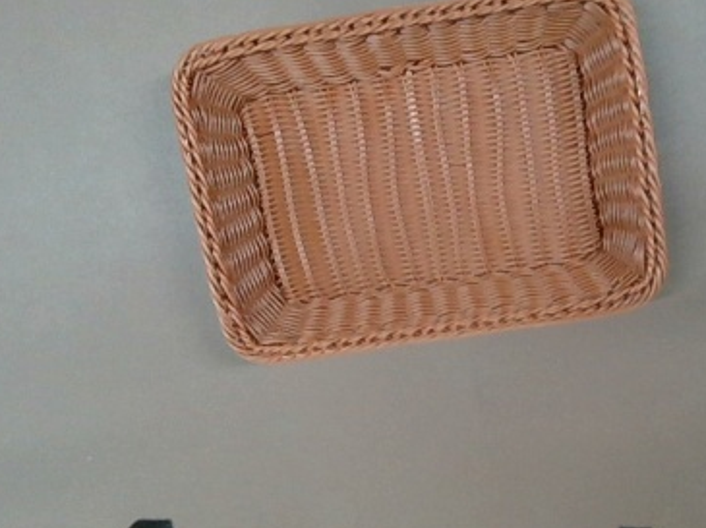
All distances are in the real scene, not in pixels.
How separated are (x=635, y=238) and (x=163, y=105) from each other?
1.298ft

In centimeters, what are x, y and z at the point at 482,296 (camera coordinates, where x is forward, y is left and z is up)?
(59.8, -10.5, -2.7)

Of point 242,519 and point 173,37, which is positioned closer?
point 173,37

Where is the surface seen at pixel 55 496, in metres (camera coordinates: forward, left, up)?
(0.698, 0.264, -0.208)

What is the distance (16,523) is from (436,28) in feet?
1.860

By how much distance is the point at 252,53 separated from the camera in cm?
56.9

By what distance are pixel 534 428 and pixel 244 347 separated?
0.835ft

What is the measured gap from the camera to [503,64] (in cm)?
59.4

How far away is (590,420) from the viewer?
0.624 m

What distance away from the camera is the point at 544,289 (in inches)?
23.21

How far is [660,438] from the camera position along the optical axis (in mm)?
618

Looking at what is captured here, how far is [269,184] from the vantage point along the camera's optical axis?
24.86 inches

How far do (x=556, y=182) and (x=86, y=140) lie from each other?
0.390m

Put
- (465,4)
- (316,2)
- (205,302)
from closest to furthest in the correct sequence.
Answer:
1. (465,4)
2. (316,2)
3. (205,302)

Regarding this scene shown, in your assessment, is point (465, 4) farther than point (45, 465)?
No

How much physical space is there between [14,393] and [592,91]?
0.555 m

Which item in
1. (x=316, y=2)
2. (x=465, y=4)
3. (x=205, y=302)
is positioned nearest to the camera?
(x=465, y=4)

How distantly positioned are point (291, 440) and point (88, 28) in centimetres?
38.1

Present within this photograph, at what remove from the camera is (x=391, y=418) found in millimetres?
648

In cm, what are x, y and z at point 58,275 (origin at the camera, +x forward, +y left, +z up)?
(67.1, 24.8, -1.0)

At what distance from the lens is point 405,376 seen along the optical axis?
0.642 meters

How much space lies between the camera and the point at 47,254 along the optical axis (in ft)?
2.200

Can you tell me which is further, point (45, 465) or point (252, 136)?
point (45, 465)
